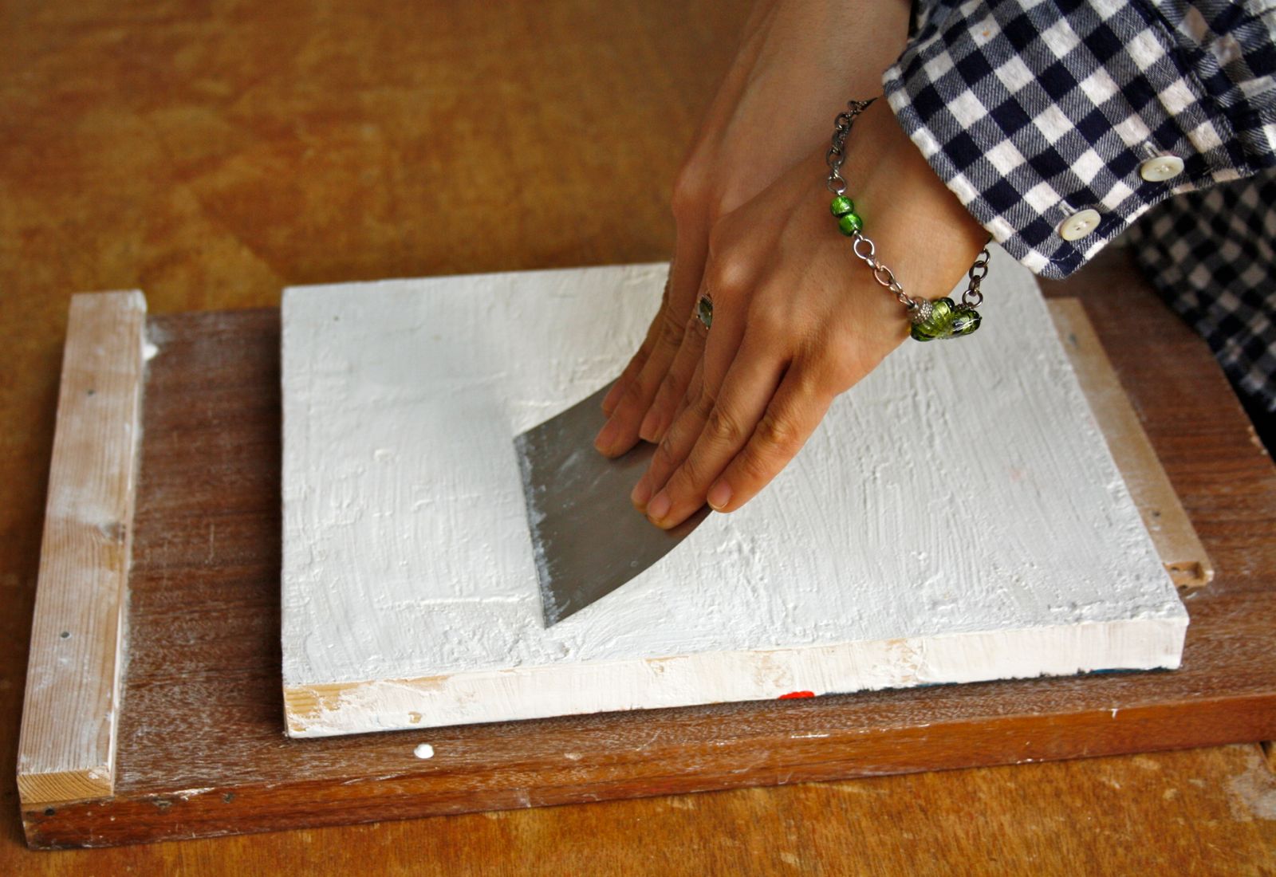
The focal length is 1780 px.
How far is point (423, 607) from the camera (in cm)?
64.7
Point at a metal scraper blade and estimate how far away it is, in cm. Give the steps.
Pixel: (586, 511)
Edges: (568, 410), (601, 595)
Size in the image = sqrt((601 - 568)**2 + (595 - 410)**2) = 188 px
True size ~ 7.1 cm
Distance from the camera = focal length * true size / size in the image = 1780 * 7.1 / 188 = 67.2 cm
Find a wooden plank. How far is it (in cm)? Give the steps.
Pixel: (83, 556)
Edges: (61, 800), (110, 292)
Size in the image = sqrt((110 - 61)**2 + (800 - 292)**2) = 510 px
True size ~ 19.5 cm
Distance from the camera = focal length * true size / size in the image = 1780 * 19.5 / 510 = 68.1 cm
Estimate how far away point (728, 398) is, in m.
0.595
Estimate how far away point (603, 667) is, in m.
0.628
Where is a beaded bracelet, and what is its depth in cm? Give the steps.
Pixel: (865, 251)
Edges: (829, 147), (957, 336)
Size in the image = sqrt((957 - 829)**2 + (336 - 147)**2) = 228 px
True size ~ 7.3 cm
Distance from the camera = focal length * true size / size in the image = 1780 * 7.3 / 228 = 57.0 cm
